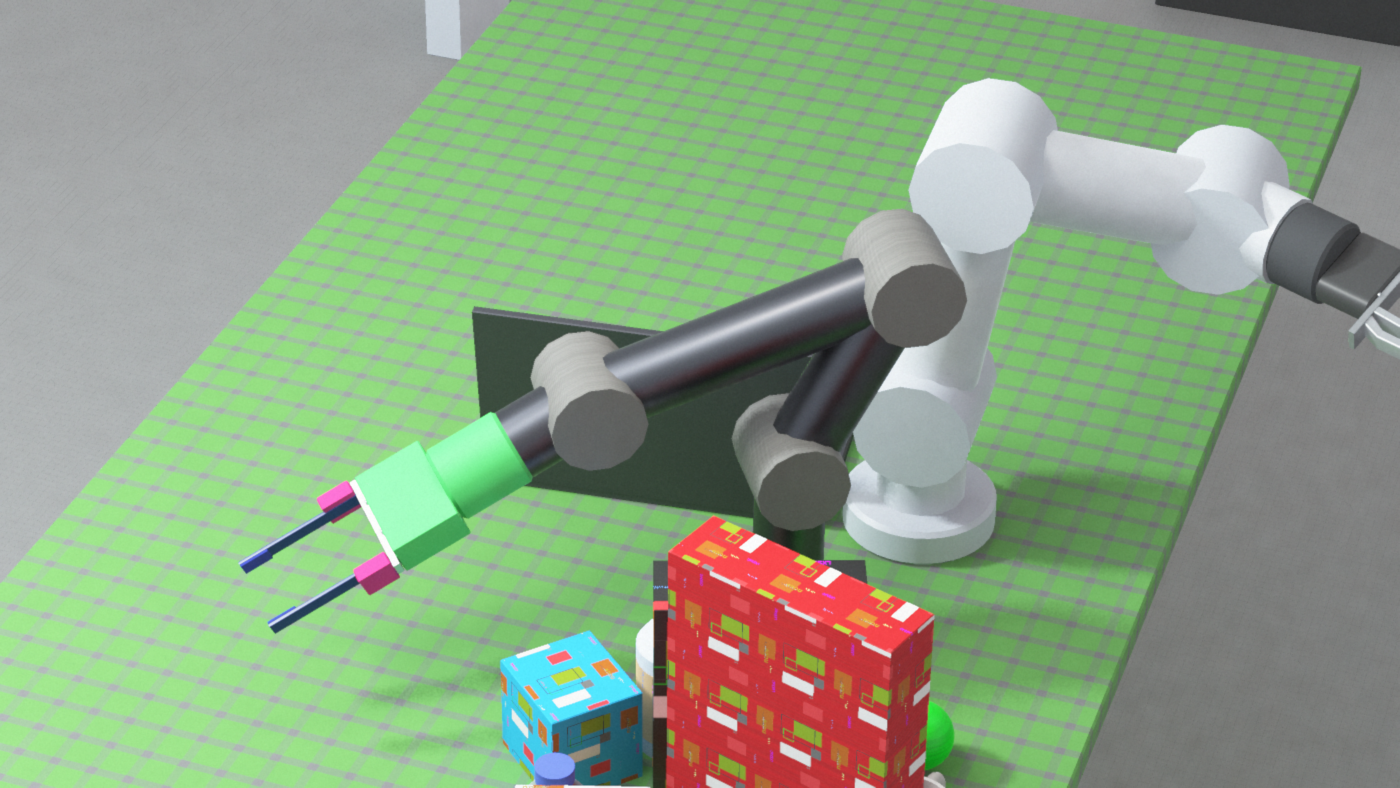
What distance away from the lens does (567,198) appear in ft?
11.195

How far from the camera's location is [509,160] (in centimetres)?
347.4

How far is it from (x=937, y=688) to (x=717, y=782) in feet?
1.122

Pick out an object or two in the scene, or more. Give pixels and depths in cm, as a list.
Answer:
- box (573, 710): 260.2 cm

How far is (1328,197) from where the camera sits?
5072 millimetres

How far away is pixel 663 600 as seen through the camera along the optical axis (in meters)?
2.511

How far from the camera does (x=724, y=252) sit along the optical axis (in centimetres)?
332.9

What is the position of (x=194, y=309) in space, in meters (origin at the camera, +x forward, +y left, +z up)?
(4.778, 0.726, 0.121)

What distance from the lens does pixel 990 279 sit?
277.0 cm

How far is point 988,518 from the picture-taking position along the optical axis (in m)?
2.916

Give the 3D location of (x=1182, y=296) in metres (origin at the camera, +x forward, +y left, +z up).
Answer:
(3.271, -0.474, 0.096)

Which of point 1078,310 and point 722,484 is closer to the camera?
point 722,484

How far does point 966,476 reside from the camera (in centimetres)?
295.7

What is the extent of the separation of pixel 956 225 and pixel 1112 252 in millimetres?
656

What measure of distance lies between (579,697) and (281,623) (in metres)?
0.248

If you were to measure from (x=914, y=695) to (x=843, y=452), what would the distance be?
0.685 m

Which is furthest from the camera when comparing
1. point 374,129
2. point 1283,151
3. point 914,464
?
point 374,129

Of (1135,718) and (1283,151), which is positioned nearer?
(1283,151)
